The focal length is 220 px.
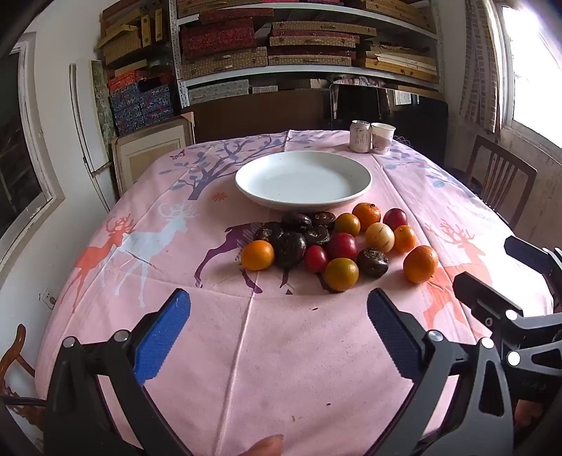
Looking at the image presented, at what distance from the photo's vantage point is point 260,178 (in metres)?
0.442

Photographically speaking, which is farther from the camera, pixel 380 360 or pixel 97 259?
pixel 97 259

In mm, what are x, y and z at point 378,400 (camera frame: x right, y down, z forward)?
(82, 140, 123)

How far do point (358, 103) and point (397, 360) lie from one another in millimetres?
1380

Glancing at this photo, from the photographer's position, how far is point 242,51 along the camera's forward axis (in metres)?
0.931

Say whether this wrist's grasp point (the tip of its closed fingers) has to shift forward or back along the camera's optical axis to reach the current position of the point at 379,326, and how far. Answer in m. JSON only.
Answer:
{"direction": "back", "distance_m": 0.040}

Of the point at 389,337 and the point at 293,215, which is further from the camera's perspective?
the point at 293,215

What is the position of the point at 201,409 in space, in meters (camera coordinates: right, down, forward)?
(-0.066, 0.152, 0.128)

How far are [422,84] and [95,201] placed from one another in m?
2.432

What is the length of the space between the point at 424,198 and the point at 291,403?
41.1 centimetres

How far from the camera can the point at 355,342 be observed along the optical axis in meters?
0.174

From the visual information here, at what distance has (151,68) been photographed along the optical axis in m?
1.140

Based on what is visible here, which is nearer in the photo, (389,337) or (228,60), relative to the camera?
(389,337)

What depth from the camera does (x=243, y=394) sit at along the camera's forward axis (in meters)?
0.142

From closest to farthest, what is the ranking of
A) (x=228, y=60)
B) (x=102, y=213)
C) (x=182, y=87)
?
(x=228, y=60), (x=182, y=87), (x=102, y=213)

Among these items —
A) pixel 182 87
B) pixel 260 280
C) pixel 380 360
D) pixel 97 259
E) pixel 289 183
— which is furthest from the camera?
pixel 182 87

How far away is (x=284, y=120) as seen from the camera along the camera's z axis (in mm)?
1215

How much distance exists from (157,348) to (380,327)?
102 mm

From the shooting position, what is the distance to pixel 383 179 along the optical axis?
16.76 inches

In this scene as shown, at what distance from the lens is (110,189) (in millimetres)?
1196

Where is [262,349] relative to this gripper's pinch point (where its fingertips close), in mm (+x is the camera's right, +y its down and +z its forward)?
(-14, 75, 48)

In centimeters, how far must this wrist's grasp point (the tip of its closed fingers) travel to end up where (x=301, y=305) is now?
10.0

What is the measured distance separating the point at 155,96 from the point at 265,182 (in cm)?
132.0

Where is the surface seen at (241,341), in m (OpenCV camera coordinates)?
(-0.035, 0.106, 0.187)

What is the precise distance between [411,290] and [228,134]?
1309mm

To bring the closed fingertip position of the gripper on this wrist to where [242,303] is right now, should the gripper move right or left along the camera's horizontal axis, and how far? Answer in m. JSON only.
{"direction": "left", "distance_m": 0.038}

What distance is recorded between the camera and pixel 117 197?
1.288 m
